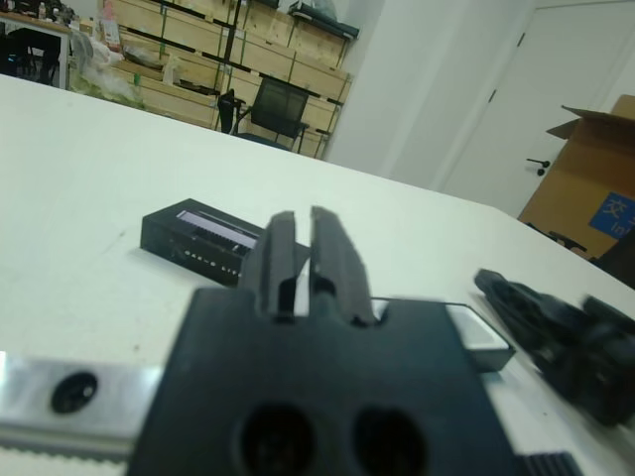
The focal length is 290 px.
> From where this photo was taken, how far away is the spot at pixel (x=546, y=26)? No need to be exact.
~2.3m
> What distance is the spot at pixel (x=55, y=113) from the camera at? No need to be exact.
~0.4m
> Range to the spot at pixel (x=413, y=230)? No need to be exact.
~0.4m
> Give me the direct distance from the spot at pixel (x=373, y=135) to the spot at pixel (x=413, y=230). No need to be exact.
~2.6m
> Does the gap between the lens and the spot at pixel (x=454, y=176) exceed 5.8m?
nope
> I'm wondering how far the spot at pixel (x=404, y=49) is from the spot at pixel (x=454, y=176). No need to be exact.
~1.3m
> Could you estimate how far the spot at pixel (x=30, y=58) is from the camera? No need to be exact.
~2.2m
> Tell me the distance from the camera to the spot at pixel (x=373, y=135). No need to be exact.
~2.8m
